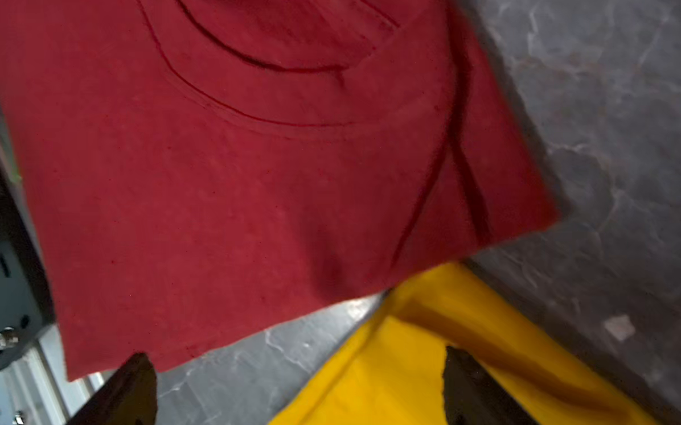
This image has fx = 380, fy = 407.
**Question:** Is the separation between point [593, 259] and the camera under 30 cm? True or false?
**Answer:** true

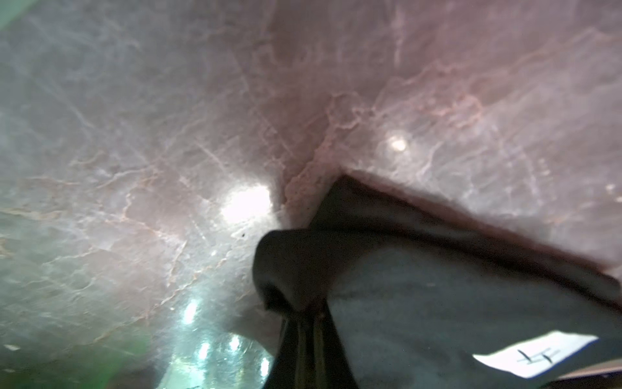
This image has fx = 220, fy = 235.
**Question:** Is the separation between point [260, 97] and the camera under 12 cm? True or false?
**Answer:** true

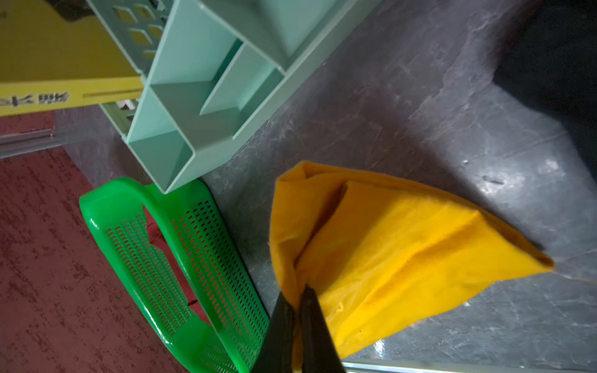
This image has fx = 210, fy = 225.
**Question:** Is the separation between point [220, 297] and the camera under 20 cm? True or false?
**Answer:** false

